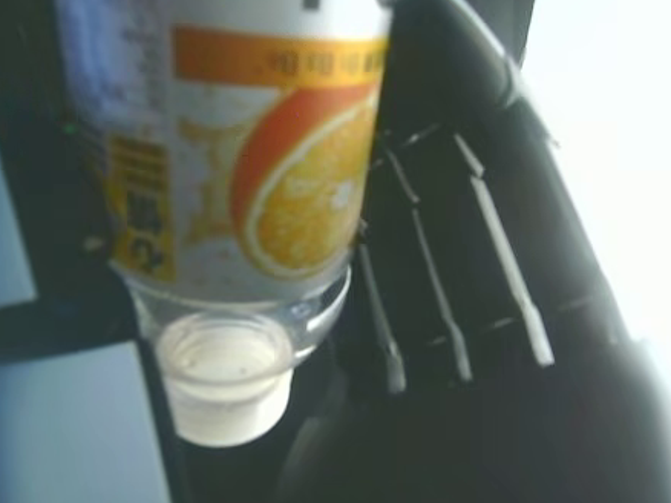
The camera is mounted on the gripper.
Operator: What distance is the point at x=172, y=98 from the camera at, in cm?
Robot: 7.2
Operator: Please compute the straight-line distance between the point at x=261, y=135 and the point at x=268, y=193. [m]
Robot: 0.010
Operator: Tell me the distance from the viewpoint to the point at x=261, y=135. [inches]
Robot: 3.0
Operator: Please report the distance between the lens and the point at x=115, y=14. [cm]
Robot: 6.9
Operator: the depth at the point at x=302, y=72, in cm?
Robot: 7.2
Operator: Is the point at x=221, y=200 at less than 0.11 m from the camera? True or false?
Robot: True
